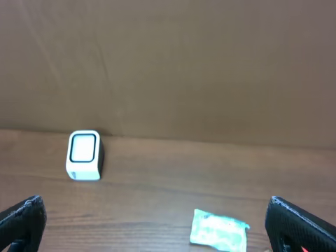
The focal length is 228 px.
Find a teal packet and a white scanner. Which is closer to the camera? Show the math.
Teal packet: at (218, 229), depth ~ 52.1 cm
White scanner: at (83, 155), depth ~ 63.0 cm
Comparison: 52.1 < 63.0
Answer: teal packet
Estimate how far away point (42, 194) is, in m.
0.643
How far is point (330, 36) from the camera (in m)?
0.411
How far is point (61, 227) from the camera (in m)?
0.579
